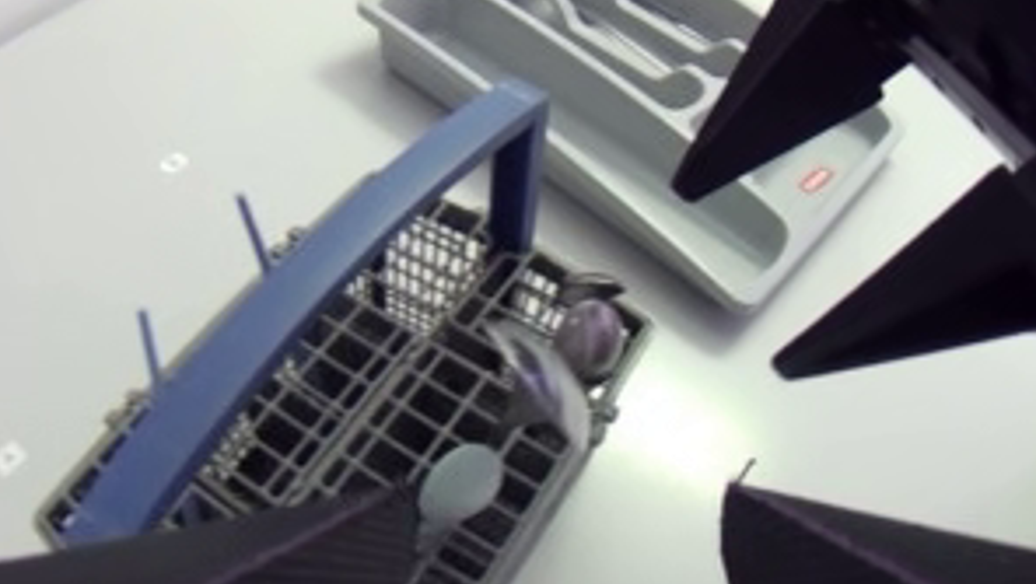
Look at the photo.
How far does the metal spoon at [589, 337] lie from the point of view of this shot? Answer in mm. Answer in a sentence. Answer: From where the picture was taken, the metal spoon at [589, 337] is about 294 millimetres away.
